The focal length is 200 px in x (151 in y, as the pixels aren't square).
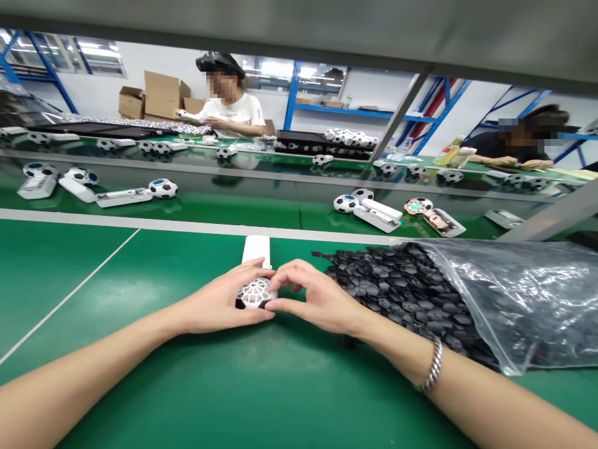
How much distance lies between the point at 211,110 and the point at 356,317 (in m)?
1.62

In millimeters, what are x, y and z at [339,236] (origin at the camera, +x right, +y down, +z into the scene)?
(81, 32, 418)

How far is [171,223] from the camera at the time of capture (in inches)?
14.89

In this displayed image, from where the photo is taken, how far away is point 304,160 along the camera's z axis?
3.809ft

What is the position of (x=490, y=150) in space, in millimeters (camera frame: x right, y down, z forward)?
(1336, -692, 1568)

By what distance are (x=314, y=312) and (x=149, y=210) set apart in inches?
20.11

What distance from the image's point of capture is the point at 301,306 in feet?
0.72

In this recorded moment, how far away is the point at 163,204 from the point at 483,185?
6.809 feet

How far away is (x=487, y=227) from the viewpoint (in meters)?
0.70

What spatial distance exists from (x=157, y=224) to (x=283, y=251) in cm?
27.0

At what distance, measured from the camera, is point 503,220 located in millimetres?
648

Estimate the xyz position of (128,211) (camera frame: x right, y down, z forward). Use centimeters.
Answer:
(-42.5, -4.2, 43.5)

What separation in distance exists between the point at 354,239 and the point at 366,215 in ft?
0.46

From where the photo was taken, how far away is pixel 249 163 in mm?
1492

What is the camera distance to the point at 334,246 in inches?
16.46

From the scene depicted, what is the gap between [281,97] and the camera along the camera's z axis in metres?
2.89

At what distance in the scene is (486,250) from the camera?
1.225 ft
